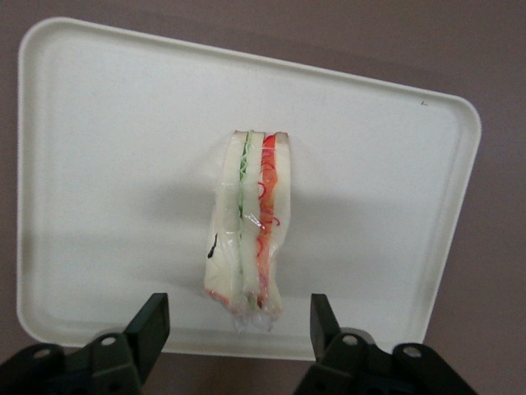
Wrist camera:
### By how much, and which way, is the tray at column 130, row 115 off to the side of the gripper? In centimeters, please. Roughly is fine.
Left by 9 centimeters.

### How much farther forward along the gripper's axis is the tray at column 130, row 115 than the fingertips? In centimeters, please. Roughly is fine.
11 centimeters.

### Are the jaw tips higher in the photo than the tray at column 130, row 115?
No.

